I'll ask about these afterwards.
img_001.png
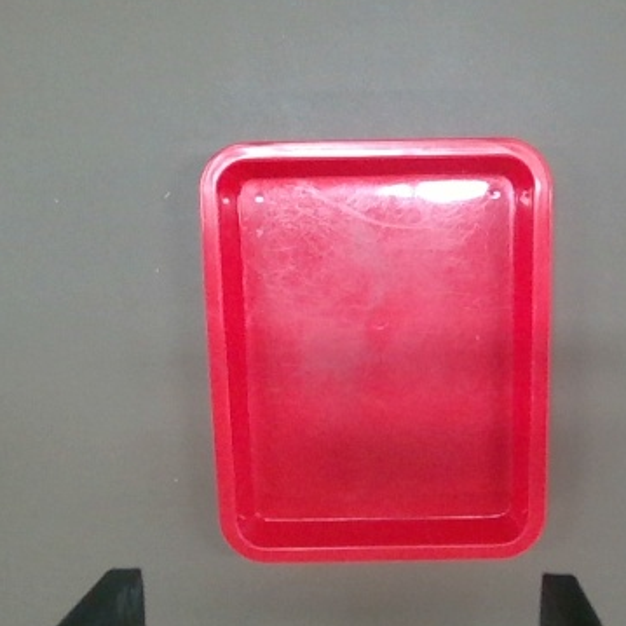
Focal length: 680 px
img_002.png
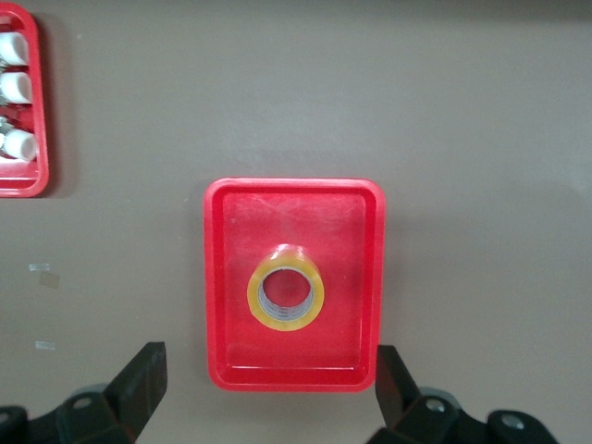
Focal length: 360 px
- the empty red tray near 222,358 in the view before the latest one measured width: 26.4cm
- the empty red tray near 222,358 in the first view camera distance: 52.3cm
